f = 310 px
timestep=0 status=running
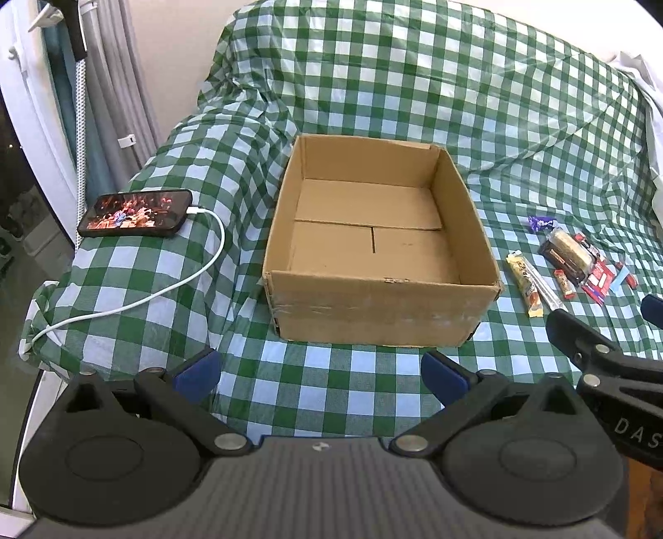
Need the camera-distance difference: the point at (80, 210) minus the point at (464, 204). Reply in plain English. It's 5.1 inches deeper.
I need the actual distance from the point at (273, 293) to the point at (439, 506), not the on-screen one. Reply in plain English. About 12.2 inches apart.
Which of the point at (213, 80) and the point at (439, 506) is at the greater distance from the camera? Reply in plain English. I'd go with the point at (213, 80).
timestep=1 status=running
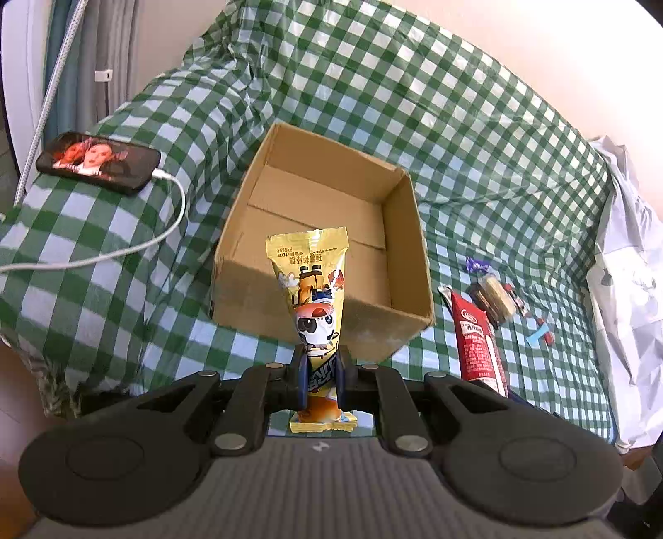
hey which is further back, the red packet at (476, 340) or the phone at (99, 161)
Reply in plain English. The farther one is the phone.
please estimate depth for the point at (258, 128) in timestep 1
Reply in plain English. Roughly 23.3 inches.
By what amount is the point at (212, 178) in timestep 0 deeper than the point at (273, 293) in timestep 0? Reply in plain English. 3.3 inches more distance.
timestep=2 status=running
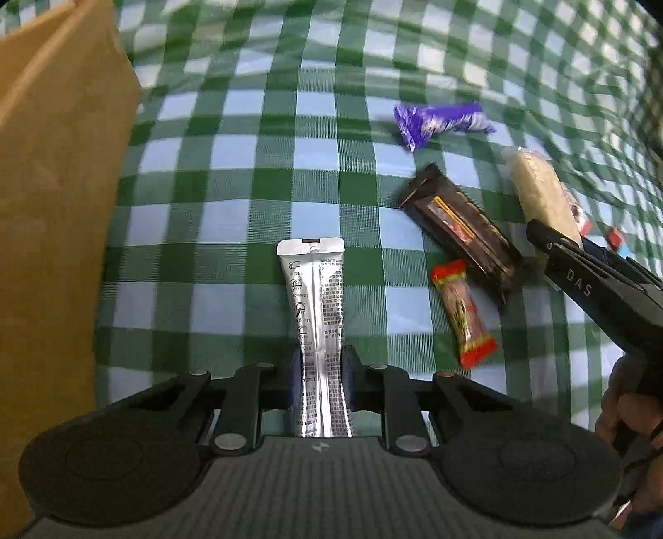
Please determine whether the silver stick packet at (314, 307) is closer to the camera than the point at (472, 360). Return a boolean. True
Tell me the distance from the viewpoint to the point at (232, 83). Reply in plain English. Roughly 8.9 inches.
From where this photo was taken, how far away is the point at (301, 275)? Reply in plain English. Close to 6.0 inches.
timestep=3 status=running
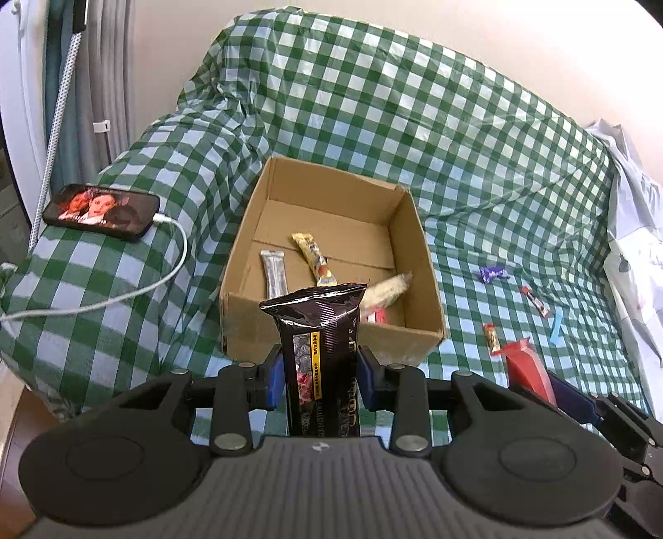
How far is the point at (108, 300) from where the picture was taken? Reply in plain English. I'd estimate 10.2 inches.
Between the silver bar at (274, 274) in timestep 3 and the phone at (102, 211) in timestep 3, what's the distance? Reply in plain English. Roughly 10.6 inches.
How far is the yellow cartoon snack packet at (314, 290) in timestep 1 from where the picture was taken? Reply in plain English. The yellow cartoon snack packet at (314, 290) in timestep 1 sits about 5.1 inches away.
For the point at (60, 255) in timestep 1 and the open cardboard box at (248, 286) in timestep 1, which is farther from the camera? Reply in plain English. Farther: the open cardboard box at (248, 286) in timestep 1
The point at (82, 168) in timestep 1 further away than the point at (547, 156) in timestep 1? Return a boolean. False
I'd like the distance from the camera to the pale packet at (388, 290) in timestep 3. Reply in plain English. Estimated at 18.0 inches.
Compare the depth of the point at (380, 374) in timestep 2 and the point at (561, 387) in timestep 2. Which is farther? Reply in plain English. The more distant is the point at (561, 387) in timestep 2.
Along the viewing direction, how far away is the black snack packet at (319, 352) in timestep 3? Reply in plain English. 5.2 inches.
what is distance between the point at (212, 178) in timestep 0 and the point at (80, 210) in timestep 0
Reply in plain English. I'd say 17.6 inches.
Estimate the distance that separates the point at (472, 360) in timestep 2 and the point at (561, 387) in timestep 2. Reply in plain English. ~4.1 inches
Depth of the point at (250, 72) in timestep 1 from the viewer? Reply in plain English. It's roughly 21.4 inches from the lens.
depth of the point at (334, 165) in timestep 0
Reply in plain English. The point at (334, 165) in timestep 0 sits about 22.6 inches away.
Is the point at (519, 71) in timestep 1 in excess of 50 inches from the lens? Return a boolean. False
